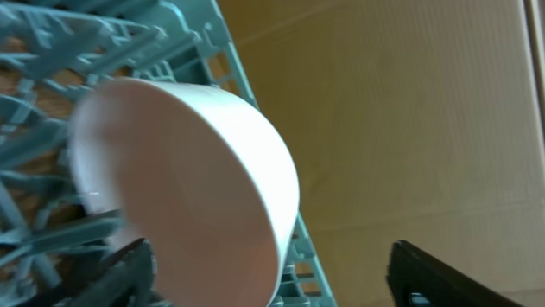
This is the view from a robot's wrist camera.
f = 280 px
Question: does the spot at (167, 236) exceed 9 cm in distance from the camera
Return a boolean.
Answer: true

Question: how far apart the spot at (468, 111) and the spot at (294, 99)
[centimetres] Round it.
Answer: Best guess: 26 cm.

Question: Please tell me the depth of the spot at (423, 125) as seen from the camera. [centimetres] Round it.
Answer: The camera is 43 cm from the spot at (423, 125).

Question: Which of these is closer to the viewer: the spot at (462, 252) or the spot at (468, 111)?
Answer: the spot at (468, 111)

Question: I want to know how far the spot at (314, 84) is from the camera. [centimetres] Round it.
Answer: Looks like 46 cm.

